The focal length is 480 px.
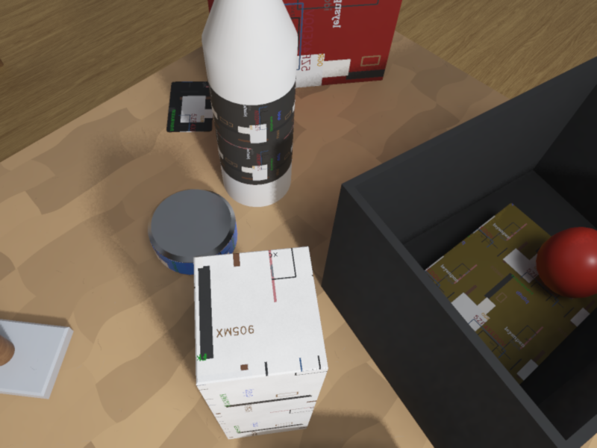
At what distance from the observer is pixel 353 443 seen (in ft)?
1.30

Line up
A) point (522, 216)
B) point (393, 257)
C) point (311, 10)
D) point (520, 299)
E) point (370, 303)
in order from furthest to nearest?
point (311, 10) > point (522, 216) > point (520, 299) > point (370, 303) > point (393, 257)

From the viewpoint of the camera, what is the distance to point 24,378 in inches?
15.68

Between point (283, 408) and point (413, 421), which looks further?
point (413, 421)

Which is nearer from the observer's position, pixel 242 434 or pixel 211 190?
pixel 242 434

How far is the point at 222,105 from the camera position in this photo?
40.1cm

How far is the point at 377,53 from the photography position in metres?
0.59

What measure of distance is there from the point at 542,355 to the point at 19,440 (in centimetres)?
44.2

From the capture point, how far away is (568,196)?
0.53m

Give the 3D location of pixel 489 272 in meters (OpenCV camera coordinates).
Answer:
(0.180, 0.046, 0.448)

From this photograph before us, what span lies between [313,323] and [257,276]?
4.1cm

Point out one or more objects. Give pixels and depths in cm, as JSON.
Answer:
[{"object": "box", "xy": [258, 340], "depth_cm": 24.4}, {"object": "card", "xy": [189, 107], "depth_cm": 58.7}, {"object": "can", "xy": [192, 228], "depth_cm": 45.8}]

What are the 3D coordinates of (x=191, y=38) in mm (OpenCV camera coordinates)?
(-452, -783, 2009)

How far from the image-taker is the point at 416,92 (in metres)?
0.62

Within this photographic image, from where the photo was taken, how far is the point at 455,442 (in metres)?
0.35

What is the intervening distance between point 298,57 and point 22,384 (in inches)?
17.44

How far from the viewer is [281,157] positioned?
463 millimetres

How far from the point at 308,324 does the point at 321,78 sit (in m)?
0.43
